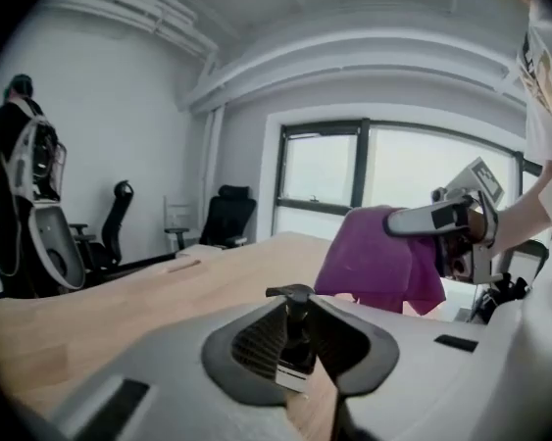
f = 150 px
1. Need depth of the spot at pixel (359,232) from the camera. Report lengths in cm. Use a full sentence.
The depth of the spot at pixel (359,232) is 15.1cm.
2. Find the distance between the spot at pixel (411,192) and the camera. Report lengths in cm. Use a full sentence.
The depth of the spot at pixel (411,192) is 99.3cm.
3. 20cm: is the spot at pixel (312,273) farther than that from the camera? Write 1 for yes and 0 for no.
1
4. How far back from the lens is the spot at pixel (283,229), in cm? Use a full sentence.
The spot at pixel (283,229) sits 174.9cm from the camera.
